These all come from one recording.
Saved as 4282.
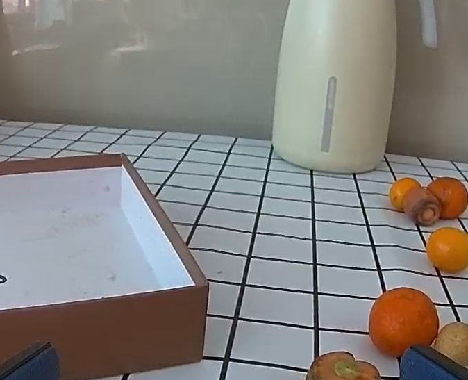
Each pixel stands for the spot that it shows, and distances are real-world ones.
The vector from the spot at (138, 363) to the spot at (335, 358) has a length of 9.6 cm.
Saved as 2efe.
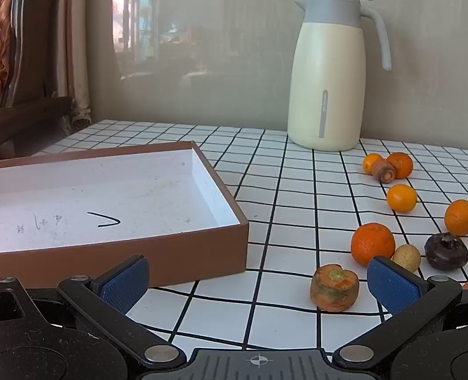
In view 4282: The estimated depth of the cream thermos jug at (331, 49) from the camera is 51.8 cm.
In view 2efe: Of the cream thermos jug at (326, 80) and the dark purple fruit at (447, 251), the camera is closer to the dark purple fruit.
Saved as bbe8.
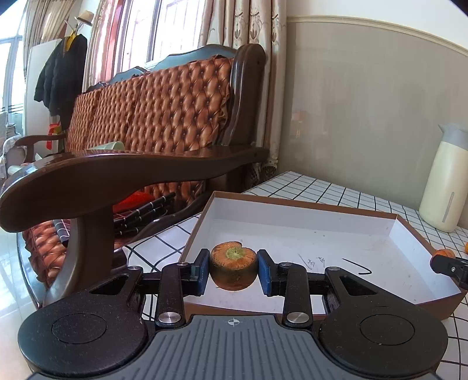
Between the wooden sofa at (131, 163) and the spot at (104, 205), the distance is 7.1 cm.
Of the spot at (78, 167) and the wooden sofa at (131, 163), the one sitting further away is the wooden sofa at (131, 163).
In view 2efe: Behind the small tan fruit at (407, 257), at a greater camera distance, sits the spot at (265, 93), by 42.2 cm.
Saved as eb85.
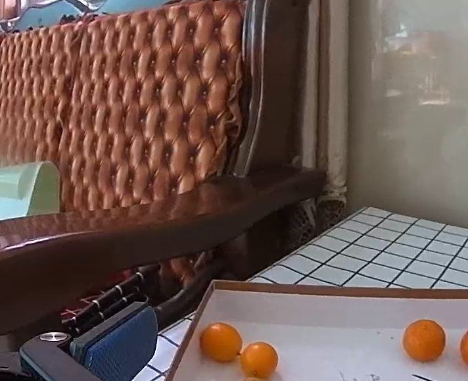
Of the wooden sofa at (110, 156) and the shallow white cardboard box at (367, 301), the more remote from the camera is the wooden sofa.
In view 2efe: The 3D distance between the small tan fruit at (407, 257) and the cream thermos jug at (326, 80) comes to 34.4 cm.
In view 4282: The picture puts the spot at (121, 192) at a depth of 42.4 cm.
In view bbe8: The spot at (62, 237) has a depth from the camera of 36.5 cm.
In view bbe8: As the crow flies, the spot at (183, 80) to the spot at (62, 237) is 59.9 cm.
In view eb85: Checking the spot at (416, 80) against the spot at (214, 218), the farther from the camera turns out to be the spot at (416, 80).
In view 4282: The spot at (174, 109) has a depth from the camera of 70.6 cm.
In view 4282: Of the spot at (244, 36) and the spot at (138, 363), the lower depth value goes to the spot at (138, 363).
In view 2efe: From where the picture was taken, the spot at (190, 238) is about 23.6 cm away.
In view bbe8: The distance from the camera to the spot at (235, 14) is 56.4 cm.
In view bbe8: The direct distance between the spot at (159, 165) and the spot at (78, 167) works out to 13.8 cm.
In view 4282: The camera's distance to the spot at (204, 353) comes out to 26.5 cm.
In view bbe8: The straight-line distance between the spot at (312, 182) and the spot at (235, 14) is 65.3 cm.
